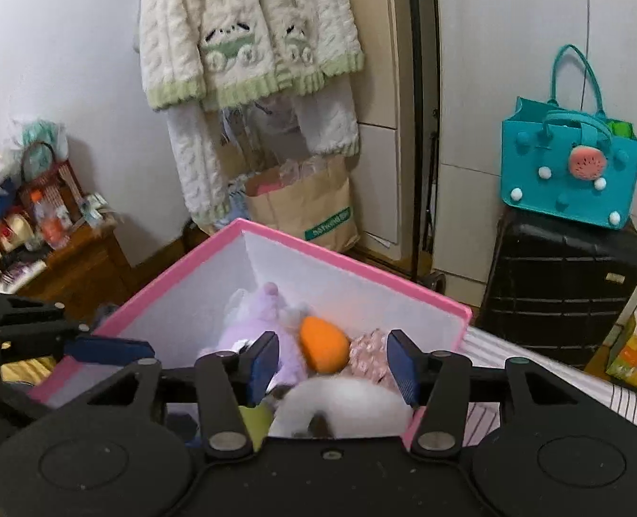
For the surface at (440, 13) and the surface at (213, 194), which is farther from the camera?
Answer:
the surface at (213, 194)
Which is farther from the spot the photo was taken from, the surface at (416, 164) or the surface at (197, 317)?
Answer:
the surface at (416, 164)
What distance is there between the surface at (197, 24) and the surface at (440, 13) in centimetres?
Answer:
54.3 centimeters
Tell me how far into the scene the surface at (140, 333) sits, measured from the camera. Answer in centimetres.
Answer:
24.5 centimeters
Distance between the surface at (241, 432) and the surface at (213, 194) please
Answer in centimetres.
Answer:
87.3 centimeters
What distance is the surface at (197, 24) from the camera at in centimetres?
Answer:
60.2 centimeters
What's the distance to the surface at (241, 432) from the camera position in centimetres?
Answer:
6.0 centimeters
